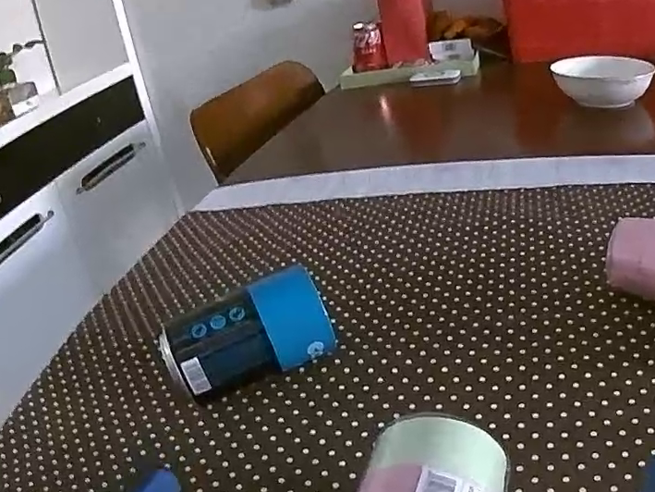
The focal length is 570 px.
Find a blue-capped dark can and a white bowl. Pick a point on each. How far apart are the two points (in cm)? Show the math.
Blue-capped dark can: at (272, 325), depth ≈ 37.3 cm
White bowl: at (611, 83), depth ≈ 77.8 cm
Difference in the image plane ≈ 52.3 cm
Depth difference = 77.8 − 37.3 = 40.5 cm
Straight-line distance = √(difference in the image plane² + depth difference²) = √(52.3² + 40.5²) = 66.1 cm
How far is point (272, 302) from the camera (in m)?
0.377
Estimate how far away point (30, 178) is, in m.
1.137
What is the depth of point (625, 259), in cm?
39.3
